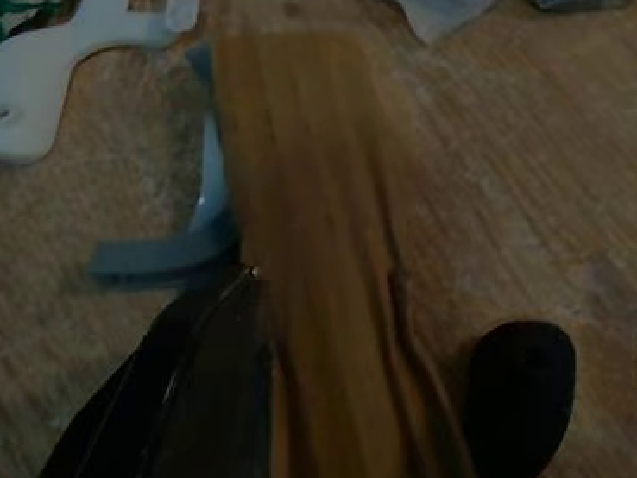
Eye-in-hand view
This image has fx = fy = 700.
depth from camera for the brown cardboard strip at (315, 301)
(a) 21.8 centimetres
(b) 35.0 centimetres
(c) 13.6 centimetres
(c) 13.6 centimetres
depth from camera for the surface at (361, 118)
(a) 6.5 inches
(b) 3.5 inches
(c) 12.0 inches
(a) 6.5 inches
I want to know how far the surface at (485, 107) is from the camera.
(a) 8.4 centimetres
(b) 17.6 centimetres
(b) 17.6 centimetres
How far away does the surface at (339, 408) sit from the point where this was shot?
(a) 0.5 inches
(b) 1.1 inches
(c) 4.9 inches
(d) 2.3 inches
(c) 4.9 inches
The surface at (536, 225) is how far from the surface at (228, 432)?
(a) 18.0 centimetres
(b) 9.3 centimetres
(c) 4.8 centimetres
(b) 9.3 centimetres
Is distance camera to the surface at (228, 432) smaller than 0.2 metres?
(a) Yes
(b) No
(a) Yes
